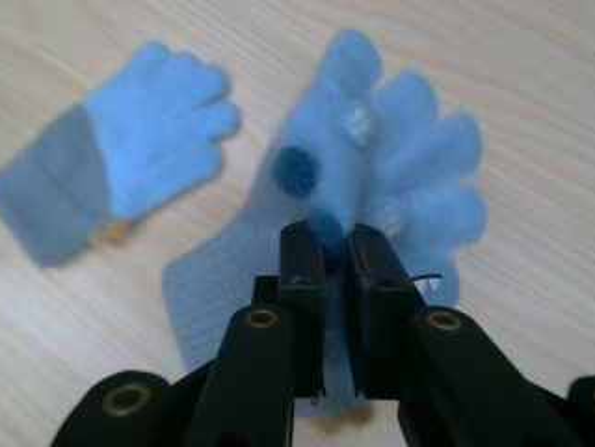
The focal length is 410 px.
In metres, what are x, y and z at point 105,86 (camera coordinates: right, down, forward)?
(-0.106, -0.075, 0.219)

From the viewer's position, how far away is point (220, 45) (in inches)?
9.38

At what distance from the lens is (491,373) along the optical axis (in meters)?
0.05

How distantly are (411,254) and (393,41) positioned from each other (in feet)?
0.58

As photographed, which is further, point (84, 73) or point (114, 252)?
point (84, 73)

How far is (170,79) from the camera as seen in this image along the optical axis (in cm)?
22.4

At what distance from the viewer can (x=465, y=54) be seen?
242 millimetres

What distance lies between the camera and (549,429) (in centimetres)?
4.5

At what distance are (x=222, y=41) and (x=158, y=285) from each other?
0.15 metres

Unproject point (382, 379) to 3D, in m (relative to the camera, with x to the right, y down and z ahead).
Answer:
(0.014, 0.026, 0.069)

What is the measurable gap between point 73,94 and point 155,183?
0.263 ft

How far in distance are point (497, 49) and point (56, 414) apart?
12.21 inches

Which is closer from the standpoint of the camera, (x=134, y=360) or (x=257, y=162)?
(x=134, y=360)

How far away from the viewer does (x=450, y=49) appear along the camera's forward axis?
24.2 cm

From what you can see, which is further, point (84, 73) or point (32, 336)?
point (84, 73)

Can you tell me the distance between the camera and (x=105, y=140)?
208mm

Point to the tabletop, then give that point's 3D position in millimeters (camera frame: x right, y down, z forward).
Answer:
(564,140), at (151, -47, 231)

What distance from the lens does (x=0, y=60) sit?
23.2 centimetres
